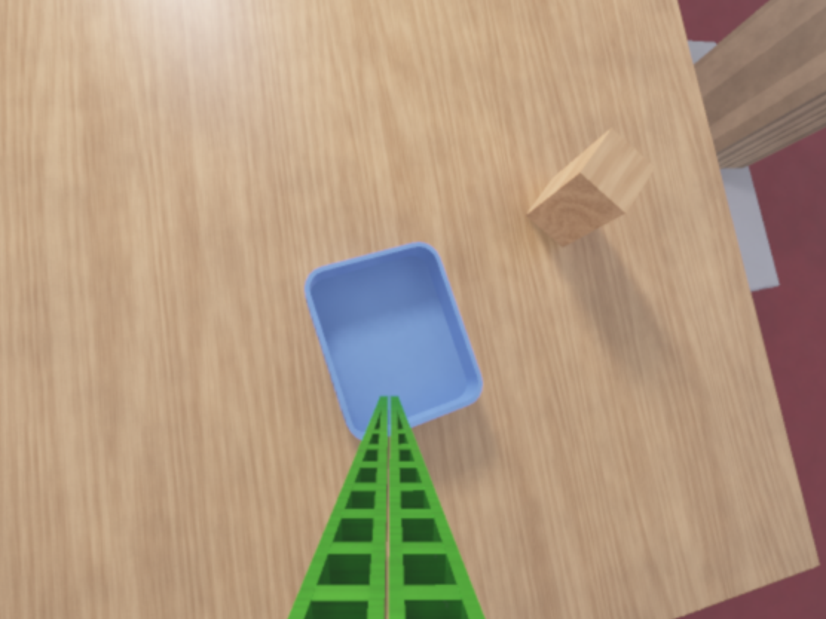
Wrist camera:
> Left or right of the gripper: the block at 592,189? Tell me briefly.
It's right for the block at 592,189.
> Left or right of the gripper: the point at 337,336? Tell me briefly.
It's left for the point at 337,336.
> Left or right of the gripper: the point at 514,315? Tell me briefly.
It's right for the point at 514,315.
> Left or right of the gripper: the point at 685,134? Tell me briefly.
It's right for the point at 685,134.
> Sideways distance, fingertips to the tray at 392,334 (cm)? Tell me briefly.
I'd say 0.2 cm to the right.
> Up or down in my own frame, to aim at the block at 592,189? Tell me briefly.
Move the hand up.
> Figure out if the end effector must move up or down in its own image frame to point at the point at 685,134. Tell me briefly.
Shift up.
